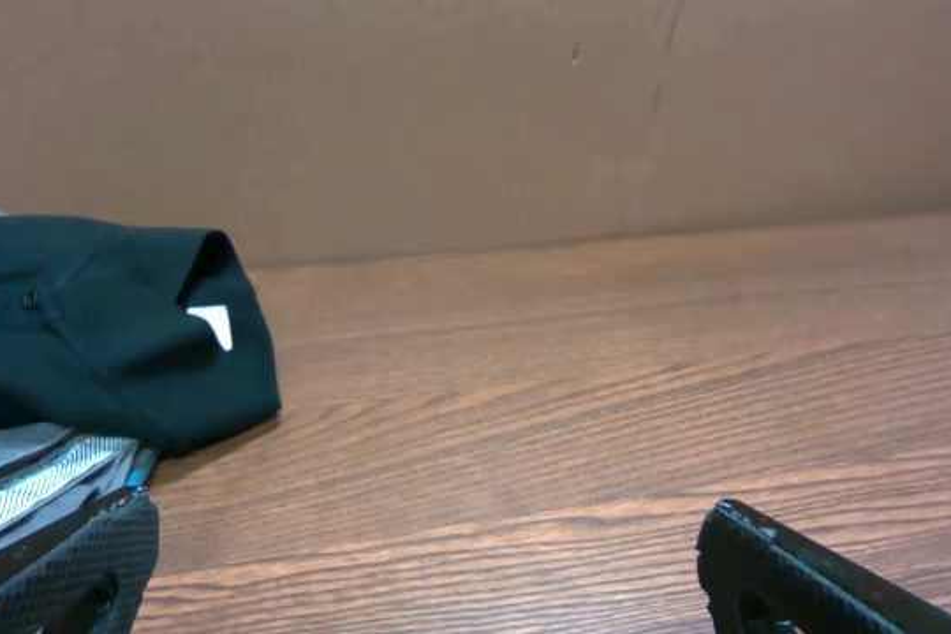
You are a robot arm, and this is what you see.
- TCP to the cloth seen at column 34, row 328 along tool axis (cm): 19.3
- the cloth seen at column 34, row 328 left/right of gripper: left
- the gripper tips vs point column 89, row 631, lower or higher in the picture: higher
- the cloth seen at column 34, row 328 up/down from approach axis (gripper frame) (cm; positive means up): -6.3
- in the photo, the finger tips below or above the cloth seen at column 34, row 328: below
